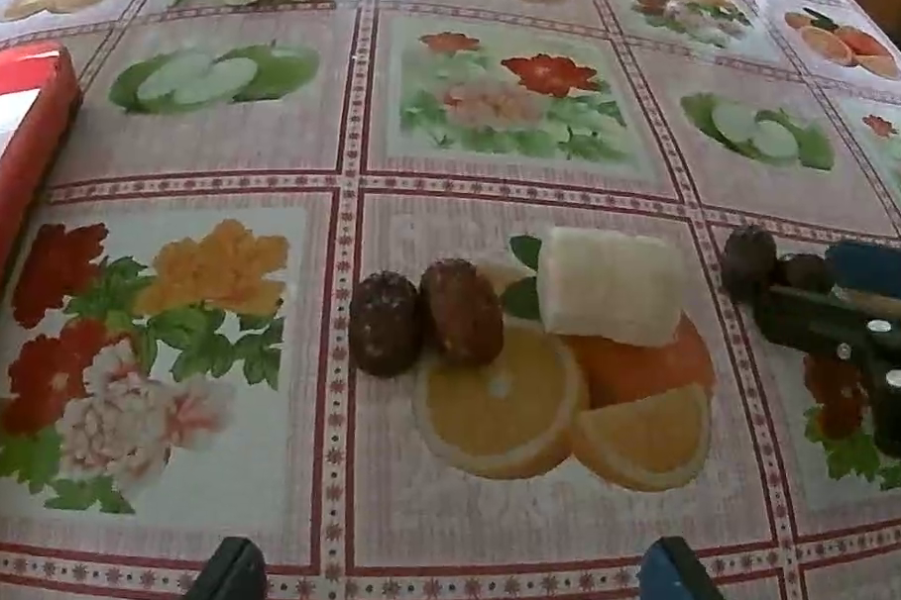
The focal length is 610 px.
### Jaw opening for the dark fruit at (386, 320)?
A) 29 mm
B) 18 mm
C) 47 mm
B)

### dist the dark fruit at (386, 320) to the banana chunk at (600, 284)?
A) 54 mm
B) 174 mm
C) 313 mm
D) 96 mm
A)

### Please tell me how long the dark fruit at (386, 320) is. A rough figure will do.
27 mm

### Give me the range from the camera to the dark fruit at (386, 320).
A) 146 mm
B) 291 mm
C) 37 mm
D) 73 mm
A)

